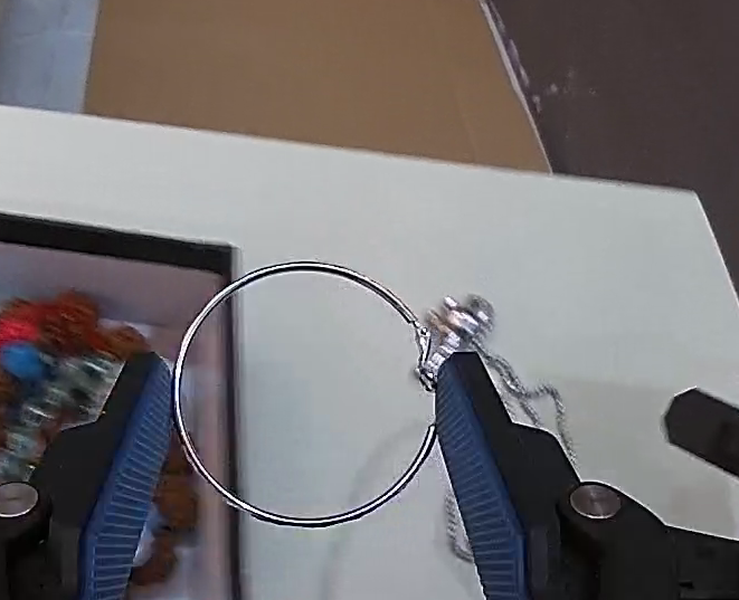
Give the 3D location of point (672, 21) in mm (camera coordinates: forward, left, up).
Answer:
(788, -407, 346)

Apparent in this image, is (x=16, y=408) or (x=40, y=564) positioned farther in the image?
(x=16, y=408)

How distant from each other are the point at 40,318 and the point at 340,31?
0.920m

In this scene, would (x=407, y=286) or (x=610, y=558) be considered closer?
(x=610, y=558)

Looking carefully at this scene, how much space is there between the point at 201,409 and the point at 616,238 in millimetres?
243

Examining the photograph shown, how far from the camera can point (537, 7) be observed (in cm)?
105.5

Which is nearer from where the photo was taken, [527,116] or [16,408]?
[16,408]

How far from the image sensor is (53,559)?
0.067 meters

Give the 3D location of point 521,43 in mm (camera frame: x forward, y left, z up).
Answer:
(1101, -268, 430)

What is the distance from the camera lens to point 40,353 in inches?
7.24

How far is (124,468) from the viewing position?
0.085m

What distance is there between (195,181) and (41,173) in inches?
2.41

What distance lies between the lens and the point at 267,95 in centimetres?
89.0

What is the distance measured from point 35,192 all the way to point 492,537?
0.215 metres

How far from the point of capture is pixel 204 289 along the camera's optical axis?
20.4cm

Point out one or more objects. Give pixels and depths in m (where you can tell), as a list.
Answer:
- black box (220, 420): 0.180 m
- thin silver hoop (303, 394)
- desk (575, 241): 0.331 m

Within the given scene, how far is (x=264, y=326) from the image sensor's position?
250 millimetres

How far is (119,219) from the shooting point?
24.4cm
